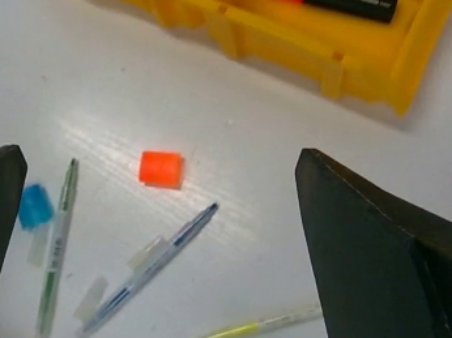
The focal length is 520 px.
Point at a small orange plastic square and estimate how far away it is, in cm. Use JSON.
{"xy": [161, 169], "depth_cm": 41.1}
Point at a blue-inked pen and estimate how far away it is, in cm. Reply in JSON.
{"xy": [141, 277], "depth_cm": 39.1}
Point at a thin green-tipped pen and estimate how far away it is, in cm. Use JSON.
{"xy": [68, 189], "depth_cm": 42.5}
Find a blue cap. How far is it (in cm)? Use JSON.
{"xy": [37, 209], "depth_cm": 42.2}
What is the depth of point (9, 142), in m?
0.458
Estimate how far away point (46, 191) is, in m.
0.434
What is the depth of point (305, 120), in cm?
40.8
